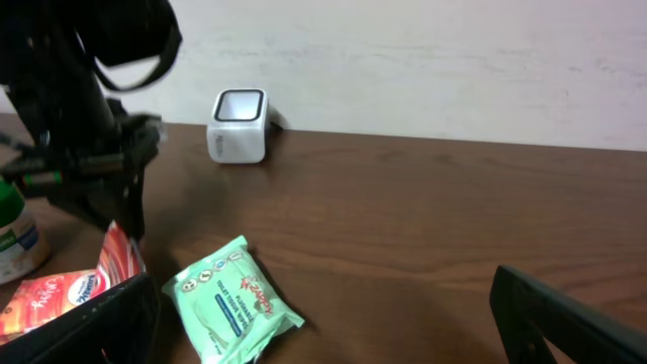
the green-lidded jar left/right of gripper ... left
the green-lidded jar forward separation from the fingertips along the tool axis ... 18.5 centimetres
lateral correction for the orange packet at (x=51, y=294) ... left
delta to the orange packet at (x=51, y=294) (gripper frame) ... left: 22.6 centimetres, down: 12.8 centimetres, forward: 13.4 centimetres
